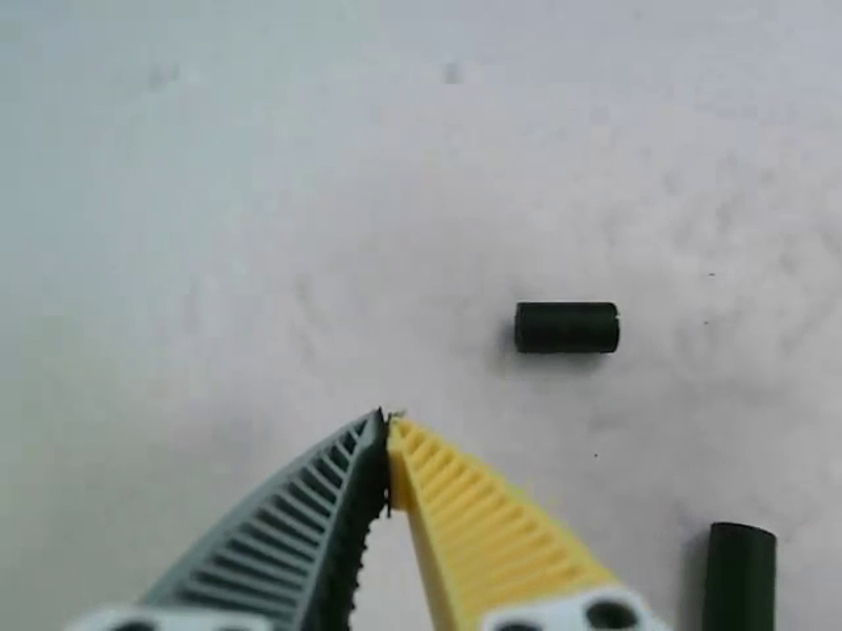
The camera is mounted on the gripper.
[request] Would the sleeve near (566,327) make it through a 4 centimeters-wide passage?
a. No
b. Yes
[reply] b
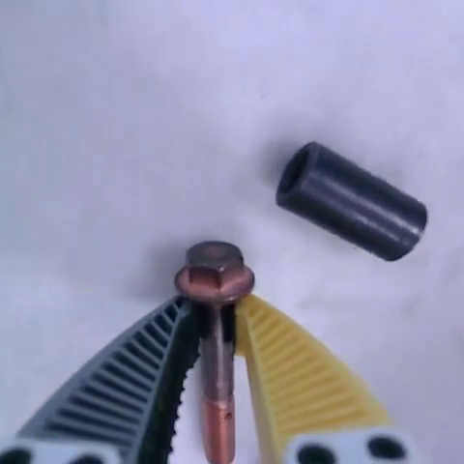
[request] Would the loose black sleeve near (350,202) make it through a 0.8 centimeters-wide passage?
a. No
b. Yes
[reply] a
